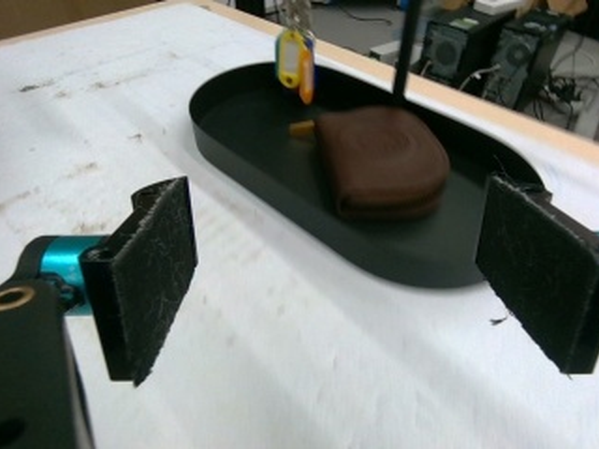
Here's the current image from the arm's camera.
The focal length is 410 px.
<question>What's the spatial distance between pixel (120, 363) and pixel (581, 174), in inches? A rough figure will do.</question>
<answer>about 14 in</answer>
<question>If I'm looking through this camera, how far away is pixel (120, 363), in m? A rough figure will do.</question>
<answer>about 0.07 m</answer>
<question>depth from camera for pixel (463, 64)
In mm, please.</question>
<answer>about 1481 mm</answer>
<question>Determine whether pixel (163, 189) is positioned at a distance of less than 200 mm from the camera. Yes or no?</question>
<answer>yes</answer>
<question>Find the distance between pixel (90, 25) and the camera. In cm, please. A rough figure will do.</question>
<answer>about 56 cm</answer>
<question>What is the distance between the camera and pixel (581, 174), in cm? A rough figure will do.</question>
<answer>about 32 cm</answer>
